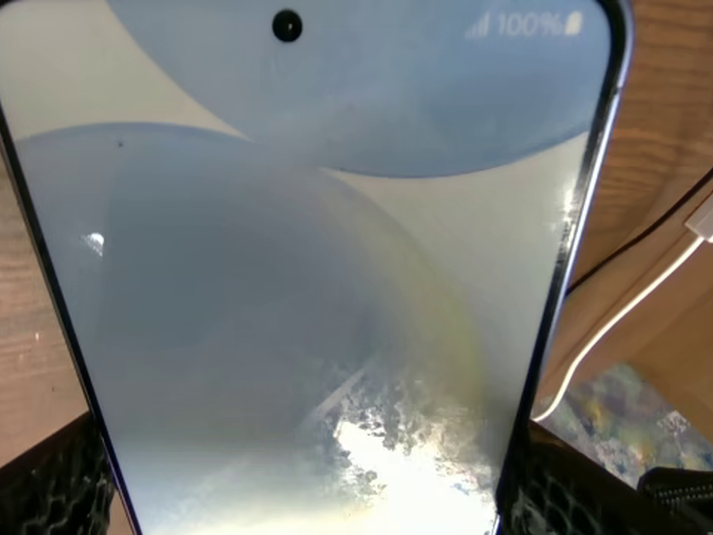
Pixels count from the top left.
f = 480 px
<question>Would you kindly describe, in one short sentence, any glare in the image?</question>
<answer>There is a bright, washed-out reflection near the bottom of the photo.</answer>
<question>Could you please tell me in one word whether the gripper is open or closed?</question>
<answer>Open</answer>
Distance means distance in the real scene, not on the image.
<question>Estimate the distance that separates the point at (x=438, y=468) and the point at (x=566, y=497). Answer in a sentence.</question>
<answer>They're about 22 mm apart.</answer>
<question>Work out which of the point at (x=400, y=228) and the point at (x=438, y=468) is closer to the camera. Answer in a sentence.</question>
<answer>The point at (x=400, y=228) is closer to the camera.</answer>
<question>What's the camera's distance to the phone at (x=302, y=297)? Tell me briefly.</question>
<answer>70 mm or so.</answer>
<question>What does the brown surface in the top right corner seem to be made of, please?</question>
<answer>Wood, or a wood-look material</answer>
